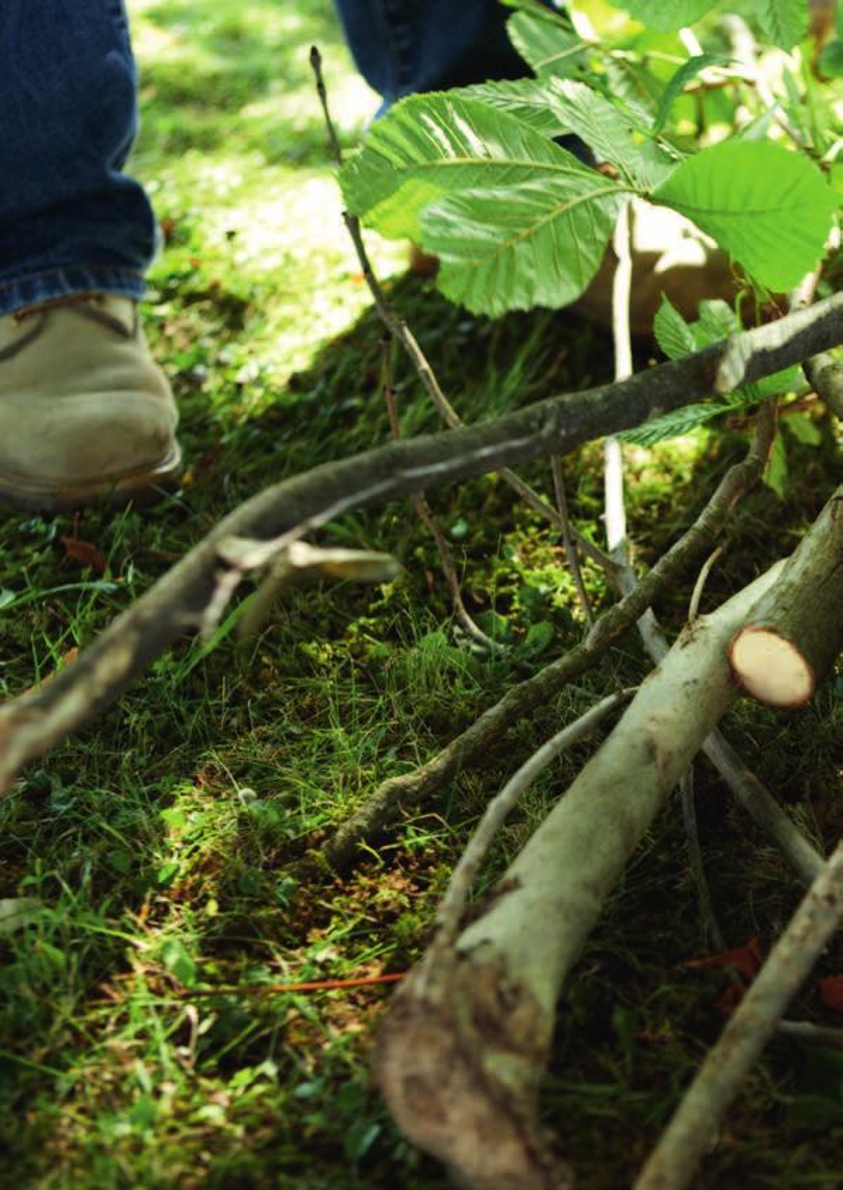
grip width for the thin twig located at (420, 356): 0.008 m
